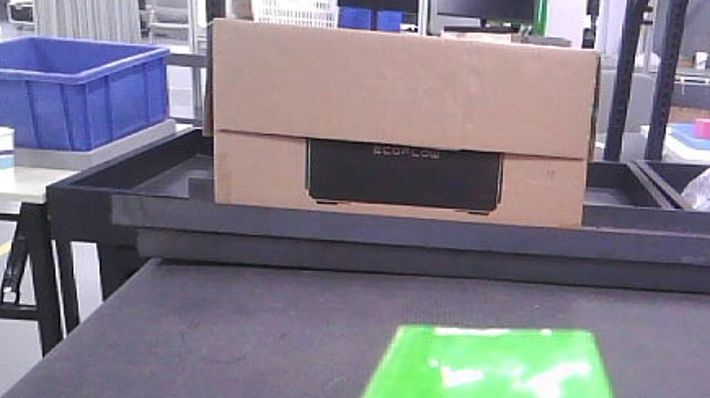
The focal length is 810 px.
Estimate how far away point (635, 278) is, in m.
1.024
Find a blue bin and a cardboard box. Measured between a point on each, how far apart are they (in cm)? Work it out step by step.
Blue bin: at (57, 90), depth ≈ 143.5 cm
Cardboard box: at (400, 124), depth ≈ 96.6 cm
Gap in the image plane ≈ 65.5 cm
Depth gap = 143.5 - 96.6 = 46.9 cm
Distance = √(gap in the image plane² + depth gap²) = √(65.5² + 46.9²) = 80.6 cm
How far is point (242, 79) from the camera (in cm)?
94.3
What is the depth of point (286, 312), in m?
0.885
